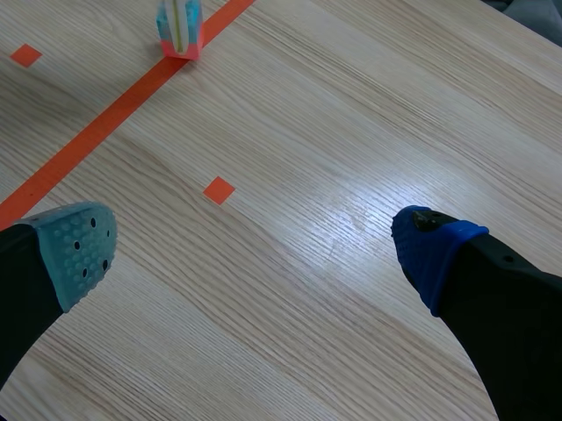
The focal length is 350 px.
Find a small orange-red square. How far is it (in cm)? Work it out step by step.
Location: (219, 189)
Endpoints: (211, 199), (226, 182)
Apparent size = √((226 - 211)² + (199 - 182)²) = 23 px
True size ≈ 2.0 cm
Depth = focal length × true size / apparent size = 350 × 2.0 / 23 = 30.4 cm
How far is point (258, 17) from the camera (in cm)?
36.7
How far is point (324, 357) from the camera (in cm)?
26.7
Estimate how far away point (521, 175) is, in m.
0.355
